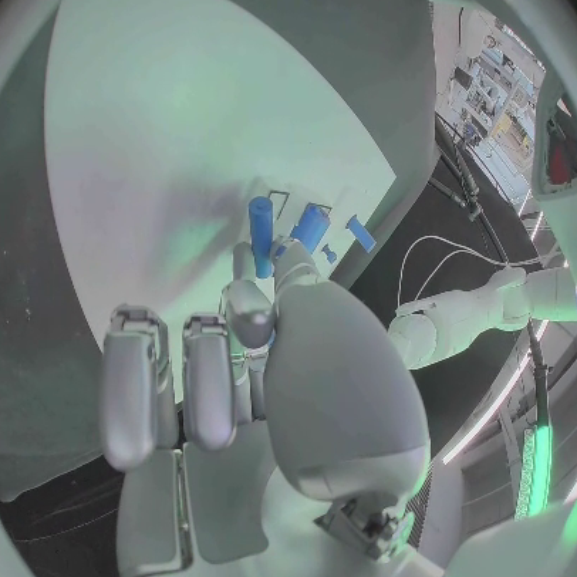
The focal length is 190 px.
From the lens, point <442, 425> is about 0.720 metres away.
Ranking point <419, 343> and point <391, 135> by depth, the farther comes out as point <419, 343>.
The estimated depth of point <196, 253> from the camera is 0.121 metres.
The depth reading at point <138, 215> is 0.075 metres.
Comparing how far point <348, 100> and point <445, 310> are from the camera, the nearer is point <348, 100>.
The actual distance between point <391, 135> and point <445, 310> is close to 0.293 metres.
